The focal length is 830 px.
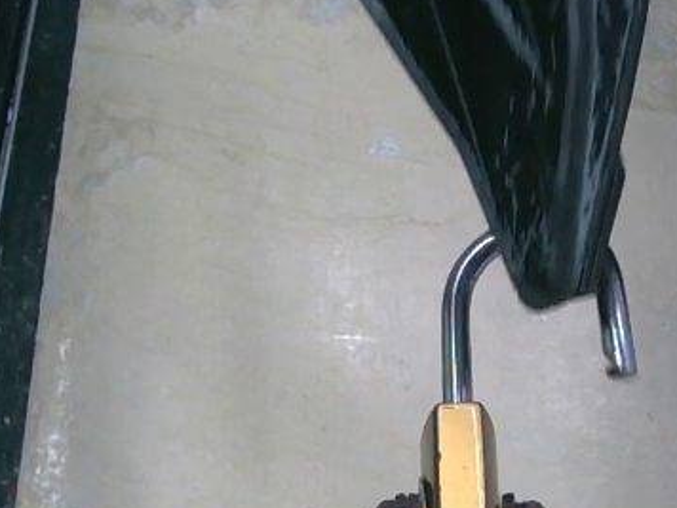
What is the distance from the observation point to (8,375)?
43.4 centimetres

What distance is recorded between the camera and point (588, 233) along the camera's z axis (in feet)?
0.380

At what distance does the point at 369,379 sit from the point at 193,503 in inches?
4.14

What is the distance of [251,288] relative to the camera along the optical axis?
456mm

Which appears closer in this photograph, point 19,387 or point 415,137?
point 19,387

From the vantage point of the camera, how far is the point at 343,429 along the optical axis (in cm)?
41.8

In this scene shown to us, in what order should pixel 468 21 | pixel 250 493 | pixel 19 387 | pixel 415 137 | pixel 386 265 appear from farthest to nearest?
pixel 415 137 → pixel 386 265 → pixel 19 387 → pixel 250 493 → pixel 468 21

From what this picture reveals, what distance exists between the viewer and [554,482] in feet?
1.322

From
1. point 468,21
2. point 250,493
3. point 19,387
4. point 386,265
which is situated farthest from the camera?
point 386,265

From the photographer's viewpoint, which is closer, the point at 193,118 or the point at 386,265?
the point at 386,265

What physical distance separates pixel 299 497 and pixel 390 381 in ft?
0.247

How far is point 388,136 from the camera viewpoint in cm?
50.4

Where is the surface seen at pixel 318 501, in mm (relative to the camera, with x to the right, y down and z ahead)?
(-9, 121, 401)

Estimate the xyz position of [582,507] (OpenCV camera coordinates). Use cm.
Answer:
(12.3, 12.8, 39.6)

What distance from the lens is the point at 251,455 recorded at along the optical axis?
1.352 feet

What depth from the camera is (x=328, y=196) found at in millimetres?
483

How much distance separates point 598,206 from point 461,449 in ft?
0.132

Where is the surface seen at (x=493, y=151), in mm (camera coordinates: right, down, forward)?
(24, -16, 126)

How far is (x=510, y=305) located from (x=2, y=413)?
262mm

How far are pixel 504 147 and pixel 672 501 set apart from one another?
0.341m

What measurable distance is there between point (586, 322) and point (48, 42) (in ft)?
1.168

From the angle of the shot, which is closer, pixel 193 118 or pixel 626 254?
pixel 626 254

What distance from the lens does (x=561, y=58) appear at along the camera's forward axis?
11.1 cm
